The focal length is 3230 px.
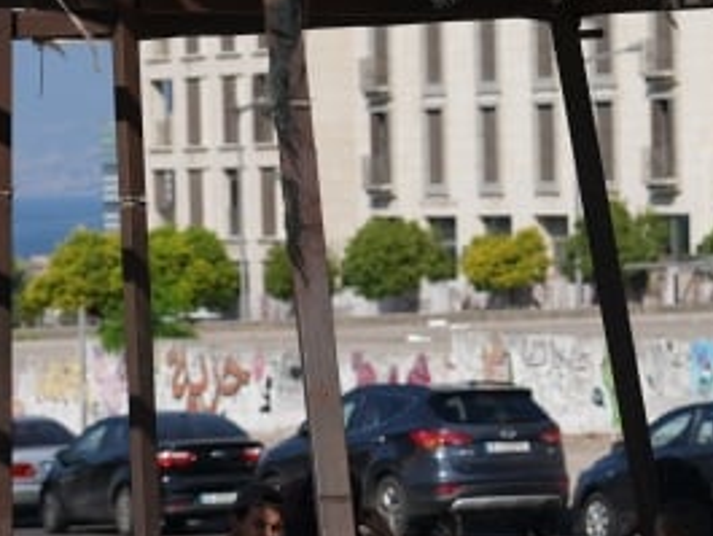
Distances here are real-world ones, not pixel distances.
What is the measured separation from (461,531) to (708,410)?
11.2 ft

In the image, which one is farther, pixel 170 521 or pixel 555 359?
pixel 555 359

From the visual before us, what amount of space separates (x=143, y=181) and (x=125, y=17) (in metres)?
0.62

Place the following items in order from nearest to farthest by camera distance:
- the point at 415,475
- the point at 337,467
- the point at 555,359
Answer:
1. the point at 337,467
2. the point at 415,475
3. the point at 555,359

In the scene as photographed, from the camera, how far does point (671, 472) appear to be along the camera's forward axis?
53.6ft

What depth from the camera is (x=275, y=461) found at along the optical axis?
120 feet

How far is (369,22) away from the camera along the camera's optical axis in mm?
15390

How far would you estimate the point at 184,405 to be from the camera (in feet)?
216

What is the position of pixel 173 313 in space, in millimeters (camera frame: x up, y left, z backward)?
(-1088, 4342, -77161)

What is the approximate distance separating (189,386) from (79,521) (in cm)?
2505

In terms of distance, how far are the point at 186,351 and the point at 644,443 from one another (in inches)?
1989

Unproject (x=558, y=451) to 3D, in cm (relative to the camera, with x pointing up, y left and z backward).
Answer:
(-205, -225, -3605)

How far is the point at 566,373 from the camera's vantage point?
57222 mm

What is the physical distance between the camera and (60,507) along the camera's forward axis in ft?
135

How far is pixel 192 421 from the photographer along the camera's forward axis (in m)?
40.9

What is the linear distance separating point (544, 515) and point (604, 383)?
19144 millimetres

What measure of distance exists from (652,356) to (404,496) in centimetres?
2122

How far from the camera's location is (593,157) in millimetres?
16148

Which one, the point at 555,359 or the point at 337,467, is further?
the point at 555,359

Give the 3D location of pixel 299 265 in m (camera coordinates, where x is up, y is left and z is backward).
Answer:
(0.01, 0.18, -10.20)

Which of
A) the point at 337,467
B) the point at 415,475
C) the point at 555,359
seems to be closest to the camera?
the point at 337,467

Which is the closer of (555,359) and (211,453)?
(211,453)

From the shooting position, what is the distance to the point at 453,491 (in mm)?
35145
